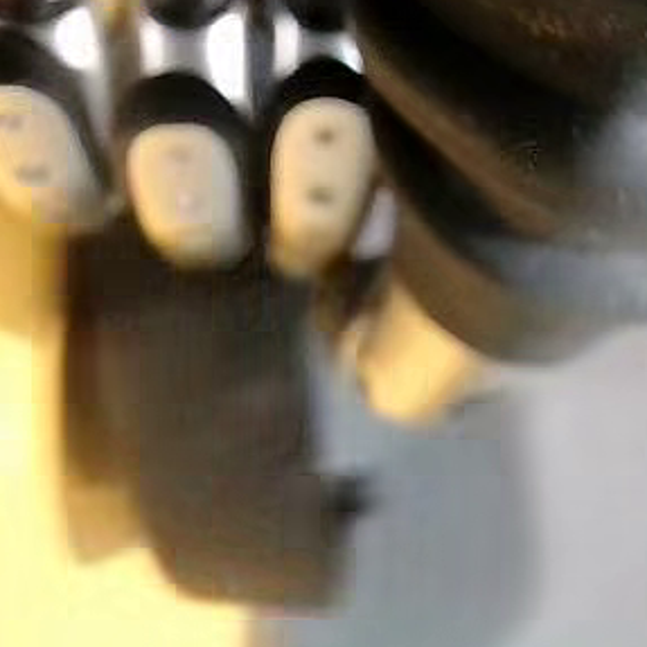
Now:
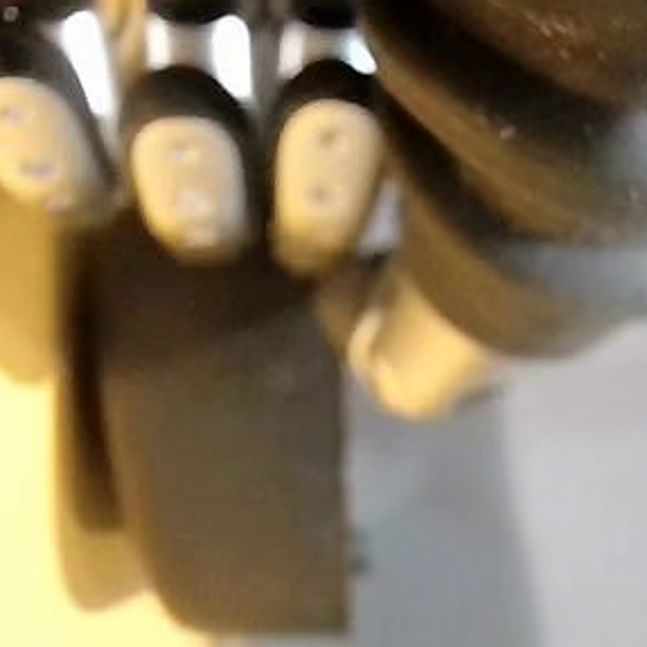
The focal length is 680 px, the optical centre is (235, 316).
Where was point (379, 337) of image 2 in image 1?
on the gripper
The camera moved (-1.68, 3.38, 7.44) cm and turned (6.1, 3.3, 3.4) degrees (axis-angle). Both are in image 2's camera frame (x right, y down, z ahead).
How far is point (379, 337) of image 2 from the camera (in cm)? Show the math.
Match in image 1: it moves with the camera, so can't triangulate
Depth ≈ 8.6 cm
